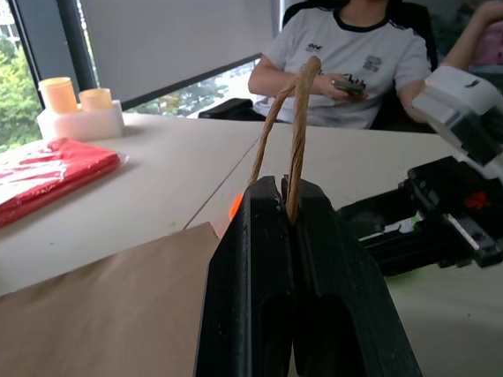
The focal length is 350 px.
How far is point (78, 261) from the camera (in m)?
0.356
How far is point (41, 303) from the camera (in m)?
0.301
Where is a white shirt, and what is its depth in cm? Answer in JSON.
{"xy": [382, 55], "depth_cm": 95.5}
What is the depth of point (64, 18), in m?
0.925
